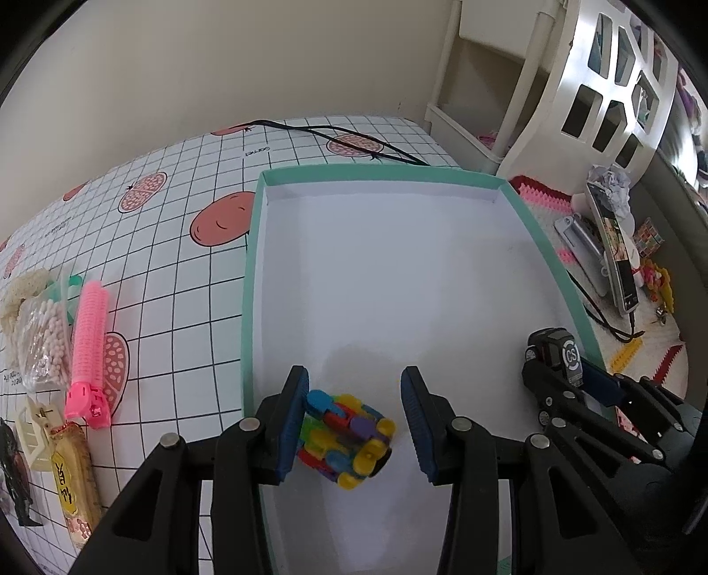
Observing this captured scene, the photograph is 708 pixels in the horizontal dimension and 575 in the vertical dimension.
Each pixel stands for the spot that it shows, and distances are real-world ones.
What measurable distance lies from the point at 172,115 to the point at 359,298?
439 mm

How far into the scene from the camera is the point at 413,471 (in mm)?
121

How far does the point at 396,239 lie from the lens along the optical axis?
0.197 meters

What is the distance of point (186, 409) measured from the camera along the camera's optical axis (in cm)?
12.6

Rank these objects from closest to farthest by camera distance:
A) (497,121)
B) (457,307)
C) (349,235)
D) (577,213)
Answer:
(457,307) < (349,235) < (577,213) < (497,121)

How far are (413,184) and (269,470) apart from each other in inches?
9.11

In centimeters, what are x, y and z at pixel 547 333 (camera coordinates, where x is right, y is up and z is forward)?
(12.5, -1.9, 14.2)

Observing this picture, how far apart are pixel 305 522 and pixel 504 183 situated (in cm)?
30.9

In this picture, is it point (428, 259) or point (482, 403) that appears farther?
point (428, 259)

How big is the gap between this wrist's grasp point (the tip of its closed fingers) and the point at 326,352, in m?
0.026

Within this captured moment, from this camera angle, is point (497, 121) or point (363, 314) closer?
point (363, 314)

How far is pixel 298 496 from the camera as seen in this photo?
4.33 inches

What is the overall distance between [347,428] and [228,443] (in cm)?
4.7

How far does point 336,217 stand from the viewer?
0.667 ft

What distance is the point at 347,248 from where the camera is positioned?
18.9cm

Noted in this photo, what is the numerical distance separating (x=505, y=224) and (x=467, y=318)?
0.124m

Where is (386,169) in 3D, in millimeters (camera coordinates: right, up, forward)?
(28, 112, 206)

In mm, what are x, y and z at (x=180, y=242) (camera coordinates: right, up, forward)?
(-139, 50, 185)

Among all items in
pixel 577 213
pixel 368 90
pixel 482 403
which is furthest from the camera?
pixel 368 90

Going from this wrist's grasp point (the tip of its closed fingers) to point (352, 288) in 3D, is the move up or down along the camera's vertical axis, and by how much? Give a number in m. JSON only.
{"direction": "up", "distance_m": 0.045}

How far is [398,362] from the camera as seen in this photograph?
151 millimetres

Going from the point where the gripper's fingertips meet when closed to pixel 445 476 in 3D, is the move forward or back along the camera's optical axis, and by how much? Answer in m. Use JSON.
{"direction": "back", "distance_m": 0.067}

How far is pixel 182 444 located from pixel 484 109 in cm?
65.5

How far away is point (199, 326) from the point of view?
0.501ft

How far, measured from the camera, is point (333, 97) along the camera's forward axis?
36.1 cm

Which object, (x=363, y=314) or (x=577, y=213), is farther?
(x=577, y=213)

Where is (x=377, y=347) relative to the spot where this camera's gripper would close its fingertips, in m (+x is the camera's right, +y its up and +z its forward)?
(0.015, 0.009, 0.024)
